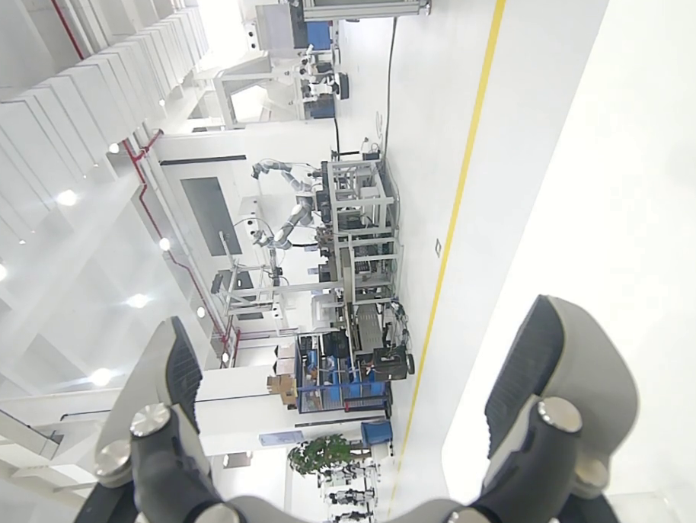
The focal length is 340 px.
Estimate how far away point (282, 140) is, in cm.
594.0
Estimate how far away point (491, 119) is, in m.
1.816
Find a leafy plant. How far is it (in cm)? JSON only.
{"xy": [326, 450], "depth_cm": 565.9}
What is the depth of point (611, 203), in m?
0.266
